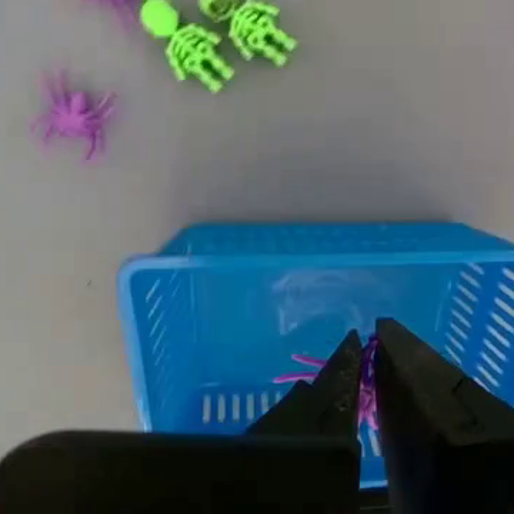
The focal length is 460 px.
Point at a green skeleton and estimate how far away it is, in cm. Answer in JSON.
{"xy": [196, 62], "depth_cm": 15.7}
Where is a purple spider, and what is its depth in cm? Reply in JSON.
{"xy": [76, 116], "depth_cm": 16.6}
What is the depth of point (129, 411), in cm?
23.5
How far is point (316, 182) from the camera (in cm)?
19.4
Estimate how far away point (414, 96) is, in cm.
18.3
